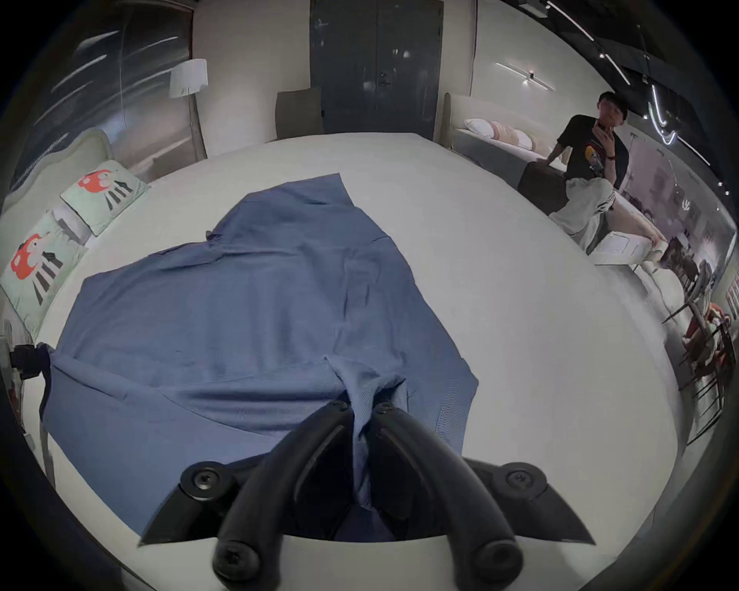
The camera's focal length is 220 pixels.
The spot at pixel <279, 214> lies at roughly 0.25 m from the camera.
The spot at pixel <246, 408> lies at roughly 0.11 m from the camera.
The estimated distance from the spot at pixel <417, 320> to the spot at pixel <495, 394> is 0.08 m.
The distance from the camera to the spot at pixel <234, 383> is 0.11 m.
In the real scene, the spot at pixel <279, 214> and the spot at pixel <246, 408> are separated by 0.23 m, point to point.
